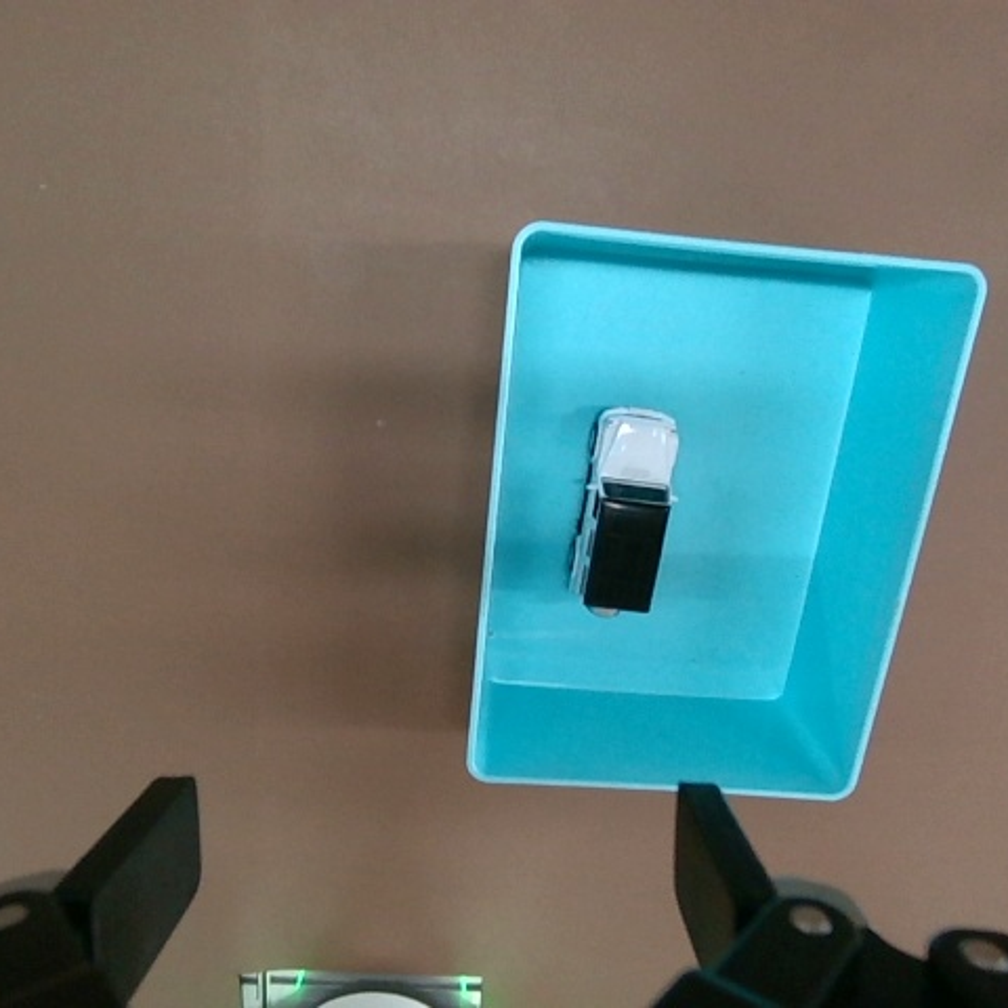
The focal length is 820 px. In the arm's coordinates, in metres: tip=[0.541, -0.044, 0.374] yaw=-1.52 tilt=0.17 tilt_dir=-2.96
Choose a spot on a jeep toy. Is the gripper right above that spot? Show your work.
Jeep toy: pixel (633, 511)
Spot straight below the gripper: (462, 439)
Error right in the image ≈ 0.099 m
Error up in the image ≈ -0.032 m
Image right, in the arm's axes = (cos(yaw), sin(yaw)) = (cos(-1.52), sin(-1.52)) = (0.051, -0.999)
Image up, in the arm's axes = (-sin(yaw), cos(yaw)) = (0.999, 0.051)
Move = error right × image right + error up × image up = 0.099 × (0.051, -0.999) + (-0.032) × (0.999, 0.051) = (-0.027, -0.101) m
New position = tip + move = (0.541, -0.044) + (-0.027, -0.101) = (0.514, -0.145) m
Length of the move = √((-0.027)² + (-0.101)²) = 0.105 m
Lined up (within 0.02 m)? 0.105 ≥ 0.02, so no
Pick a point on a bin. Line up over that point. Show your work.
Bin: pixel (916, 507)
Spot straight below the gripper: (462, 439)
Error right in the image ≈ 0.250 m
Error up in the image ≈ -0.024 m
Image right, in the arm's axes = (cos(yaw), sin(yaw)) = (cos(-1.52), sin(-1.52)) = (0.051, -0.999)
Image up, in the arm's axes = (-sin(yaw), cos(yaw)) = (0.999, 0.051)
Move = error right × image right + error up × image up = 0.250 × (0.051, -0.999) + (-0.024) × (0.999, 0.051) = (-0.011, -0.251) m
New position = tip + move = (0.541, -0.044) + (-0.011, -0.251) = (0.530, -0.295) m
Length of the move = √((-0.011)² + (-0.251)²) = 0.251 m
Already lined up (within 0.02 m)? 0.251 ≥ 0.02, so no
